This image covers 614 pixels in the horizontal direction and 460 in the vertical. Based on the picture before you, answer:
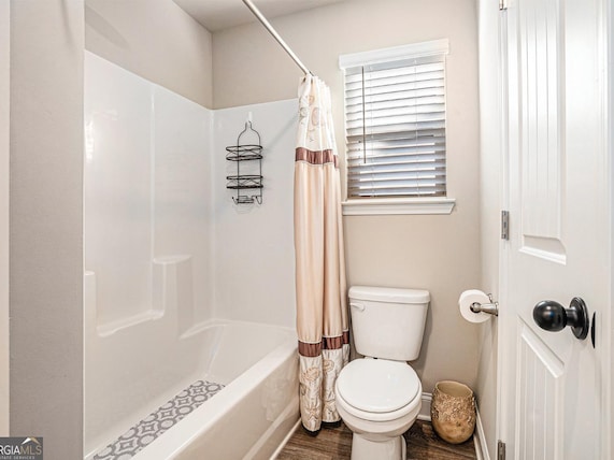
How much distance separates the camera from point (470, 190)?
1790mm

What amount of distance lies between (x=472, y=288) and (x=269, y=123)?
65.5 inches

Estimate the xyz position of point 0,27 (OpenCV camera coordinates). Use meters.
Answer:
(-0.53, -0.35, 0.58)

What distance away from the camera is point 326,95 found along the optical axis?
1917 mm

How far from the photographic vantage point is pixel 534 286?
763 mm

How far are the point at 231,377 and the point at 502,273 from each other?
1.77 meters

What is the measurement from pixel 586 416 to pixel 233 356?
2.02m

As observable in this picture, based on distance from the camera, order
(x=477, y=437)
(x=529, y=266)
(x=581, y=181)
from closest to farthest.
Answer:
(x=581, y=181) → (x=529, y=266) → (x=477, y=437)

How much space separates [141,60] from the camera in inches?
75.6

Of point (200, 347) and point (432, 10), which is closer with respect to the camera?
point (432, 10)

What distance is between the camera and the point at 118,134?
1.77m

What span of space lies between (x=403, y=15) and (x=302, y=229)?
1417 mm

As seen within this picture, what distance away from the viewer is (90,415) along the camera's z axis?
1.53 meters

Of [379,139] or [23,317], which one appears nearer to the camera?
[23,317]

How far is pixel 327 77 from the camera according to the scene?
2.08m

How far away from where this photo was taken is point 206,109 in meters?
2.40

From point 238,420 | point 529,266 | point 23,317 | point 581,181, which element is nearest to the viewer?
point 581,181

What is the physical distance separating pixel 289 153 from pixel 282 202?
338 mm

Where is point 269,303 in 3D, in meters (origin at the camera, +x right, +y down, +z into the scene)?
(-0.26, 0.51, 2.25)

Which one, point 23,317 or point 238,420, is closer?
point 23,317

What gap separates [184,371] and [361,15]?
248 cm

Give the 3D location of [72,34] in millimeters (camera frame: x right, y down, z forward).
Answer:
(-504, -421, 715)

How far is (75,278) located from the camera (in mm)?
727
